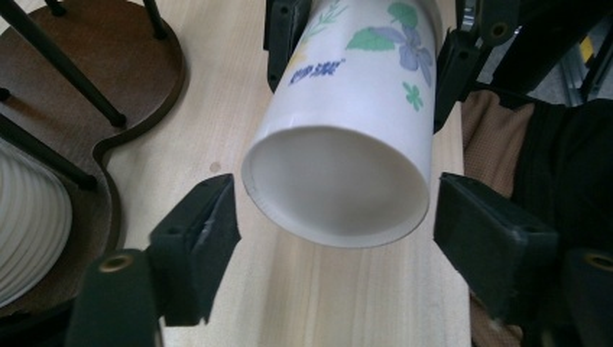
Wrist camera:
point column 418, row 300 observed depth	16.4 centimeters
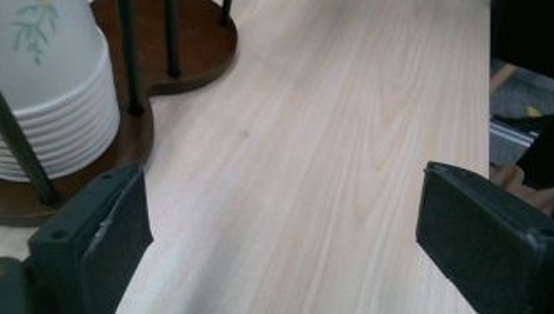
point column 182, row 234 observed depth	17.2 centimeters
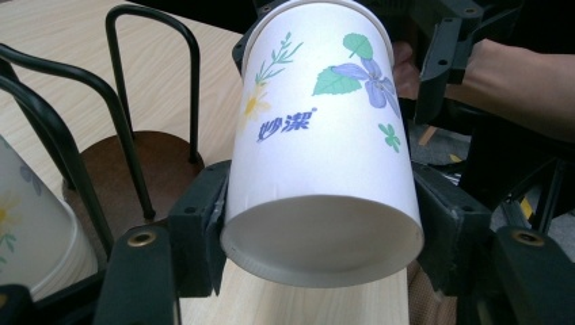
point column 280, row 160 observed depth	6.3 centimeters
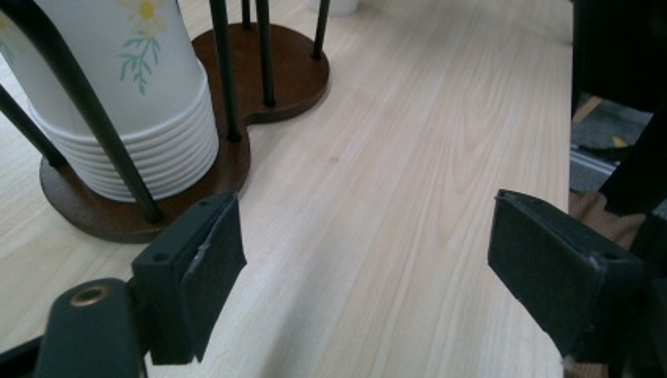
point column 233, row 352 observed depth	14.9 centimeters
